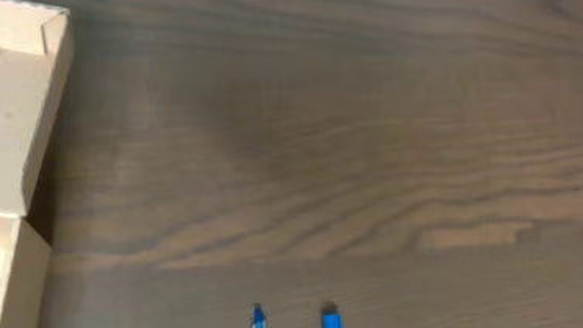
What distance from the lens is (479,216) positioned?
477 millimetres

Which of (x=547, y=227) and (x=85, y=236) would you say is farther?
(x=547, y=227)

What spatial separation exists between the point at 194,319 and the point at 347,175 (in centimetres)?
18.2

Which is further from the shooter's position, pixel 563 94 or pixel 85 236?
pixel 563 94

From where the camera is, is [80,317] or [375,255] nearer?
[80,317]

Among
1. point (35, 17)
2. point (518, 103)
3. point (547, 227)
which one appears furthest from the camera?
point (518, 103)

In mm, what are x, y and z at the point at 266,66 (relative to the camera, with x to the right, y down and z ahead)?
(-24, -89, 473)

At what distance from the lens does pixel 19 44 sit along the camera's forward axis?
342 millimetres

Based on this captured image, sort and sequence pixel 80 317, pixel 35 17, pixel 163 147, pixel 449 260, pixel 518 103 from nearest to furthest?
pixel 35 17 < pixel 80 317 < pixel 163 147 < pixel 449 260 < pixel 518 103

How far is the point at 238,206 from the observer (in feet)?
1.381

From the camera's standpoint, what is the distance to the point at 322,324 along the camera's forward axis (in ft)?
1.313

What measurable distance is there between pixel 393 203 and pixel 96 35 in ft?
0.990

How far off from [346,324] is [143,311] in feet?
0.535

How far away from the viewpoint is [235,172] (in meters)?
0.431

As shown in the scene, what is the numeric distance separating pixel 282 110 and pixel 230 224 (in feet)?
0.381

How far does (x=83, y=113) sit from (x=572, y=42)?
1.663 feet

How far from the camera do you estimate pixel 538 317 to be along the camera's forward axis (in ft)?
1.503

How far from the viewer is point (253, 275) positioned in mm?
406

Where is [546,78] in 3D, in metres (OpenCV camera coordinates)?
(0.259, -0.086, 0.550)

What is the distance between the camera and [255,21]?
1.593ft

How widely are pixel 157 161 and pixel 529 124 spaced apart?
36.4 centimetres

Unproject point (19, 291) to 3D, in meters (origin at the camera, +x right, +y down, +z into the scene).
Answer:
(-0.168, 0.078, 0.294)

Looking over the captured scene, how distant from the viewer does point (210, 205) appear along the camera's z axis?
0.415 metres
